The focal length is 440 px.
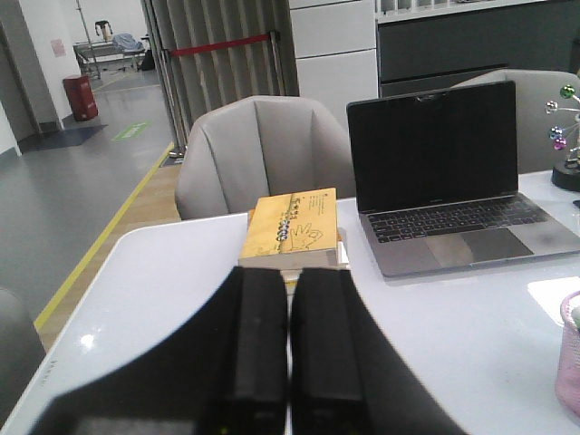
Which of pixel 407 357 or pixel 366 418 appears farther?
pixel 407 357

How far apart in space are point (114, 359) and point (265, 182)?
2.290 feet

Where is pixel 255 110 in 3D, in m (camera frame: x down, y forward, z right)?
(-0.236, 1.200, -0.096)

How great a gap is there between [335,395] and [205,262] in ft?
2.364

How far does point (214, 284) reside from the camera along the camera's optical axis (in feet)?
2.321

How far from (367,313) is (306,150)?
1084mm

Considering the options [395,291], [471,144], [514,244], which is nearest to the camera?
[395,291]

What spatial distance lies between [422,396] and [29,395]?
60.9 cm

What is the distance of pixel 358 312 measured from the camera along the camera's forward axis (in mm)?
95

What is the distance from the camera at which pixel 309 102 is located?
118.6 cm

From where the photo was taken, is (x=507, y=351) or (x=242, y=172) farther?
(x=242, y=172)

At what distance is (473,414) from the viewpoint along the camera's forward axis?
0.439 metres

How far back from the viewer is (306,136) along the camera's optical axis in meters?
1.163

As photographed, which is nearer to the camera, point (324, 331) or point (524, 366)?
point (324, 331)

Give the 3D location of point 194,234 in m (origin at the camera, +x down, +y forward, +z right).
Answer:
(0.073, 0.875, -0.190)

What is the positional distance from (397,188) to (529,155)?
468 millimetres

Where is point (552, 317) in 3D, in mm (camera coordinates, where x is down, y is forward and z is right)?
(146, 544, 317)

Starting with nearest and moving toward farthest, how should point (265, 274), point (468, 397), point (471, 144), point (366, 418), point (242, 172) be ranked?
point (366, 418)
point (265, 274)
point (468, 397)
point (471, 144)
point (242, 172)

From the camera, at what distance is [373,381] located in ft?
0.245

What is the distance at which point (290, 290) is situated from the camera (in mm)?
645

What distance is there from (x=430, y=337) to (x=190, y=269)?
1.322 ft

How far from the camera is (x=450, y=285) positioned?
62.7 cm

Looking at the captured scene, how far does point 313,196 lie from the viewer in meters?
0.800
